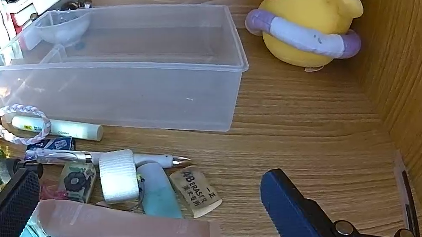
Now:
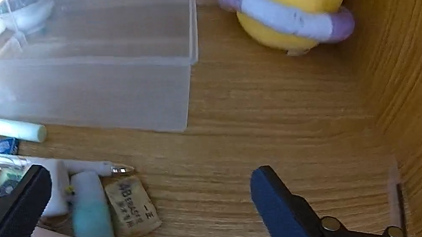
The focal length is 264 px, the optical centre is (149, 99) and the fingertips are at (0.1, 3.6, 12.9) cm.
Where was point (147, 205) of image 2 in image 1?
[209, 187]
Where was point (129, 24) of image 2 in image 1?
[167, 42]
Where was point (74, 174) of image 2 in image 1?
[140, 165]
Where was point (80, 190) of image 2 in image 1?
[147, 178]
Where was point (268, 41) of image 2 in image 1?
[289, 59]
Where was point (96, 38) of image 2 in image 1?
[134, 54]
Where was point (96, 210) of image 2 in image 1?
[165, 193]
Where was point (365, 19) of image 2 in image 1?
[369, 38]
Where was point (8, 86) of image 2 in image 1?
[58, 91]
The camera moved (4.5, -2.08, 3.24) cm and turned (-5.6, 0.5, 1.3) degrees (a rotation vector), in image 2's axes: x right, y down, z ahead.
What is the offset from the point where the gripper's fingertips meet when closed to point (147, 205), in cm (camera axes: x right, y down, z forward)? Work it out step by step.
Match in image 1: (209, 187)
Lens distortion: small
Corrected for the turn = (209, 187) rotated by (5.6, -0.5, -1.3) degrees = (207, 158)
Disparity in x = 207 - 147 = 60 px
Pixels from centre = 207 - 149 = 58 px
Depth = (focal length * move right - pixels from centre * move ahead) / disparity = (264 * 4.5 - 58 * 3.24) / 60 = (1188 - 187.92) / 60 = 1000.08 / 60 = 16.7 cm
Right of the camera ≈ -0.1 cm
Down from the camera ≈ 7.1 cm
From the fingertips = (right, down, depth) - fingertips = (-0.1, 7.1, 16.7) - (0.1, 3.6, 12.9) = (-0.2, 3.5, 3.8) cm
If I closed now, would that point be between the fingertips? no
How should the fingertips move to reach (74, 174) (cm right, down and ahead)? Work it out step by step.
Match in image 1: (140, 165)
Lens distortion: small
Corrected for the turn = (140, 165) rotated by (5.6, -0.5, -1.3) degrees = (139, 138)
Disparity in x = 139 - 74 = 65 px
Pixels from centre = 139 - 149 = -10 px
Depth = (focal length * move right - pixels from centre * move ahead) / disparity = (264 * 4.5 - (-10) * 3.24) / 65 = (1188 - (-32.4)) / 65 = 1220.4 / 65 = 18.8 cm
Right of the camera ≈ -5.6 cm
Down from the camera ≈ 5.7 cm
From the fingertips = (right, down, depth) - fingertips = (-5.6, 5.7, 18.8) - (0.1, 3.6, 12.9) = (-5.7, 2.1, 5.9) cm
If I closed now, would that point be between the fingertips? no
